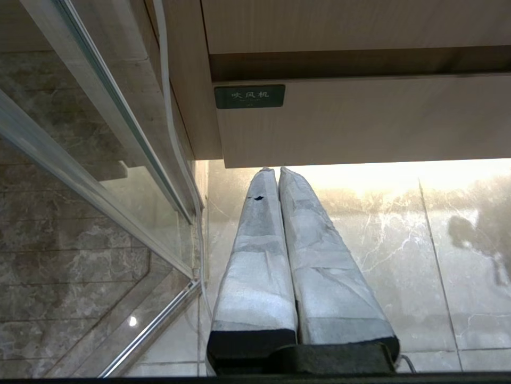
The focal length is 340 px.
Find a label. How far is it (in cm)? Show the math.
Pixel: (250, 96)
Endpoints: (215, 98), (284, 95)
Apparent span = √((284 - 215)² + (98 - 95)²) = 69 px
Physical span ≈ 9.5 cm
Depth = focal length · physical span / apparent span = 340 · 9.5 / 69 = 46.8 cm
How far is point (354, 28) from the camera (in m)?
0.370
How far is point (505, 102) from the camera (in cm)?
49.7
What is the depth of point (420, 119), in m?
0.539
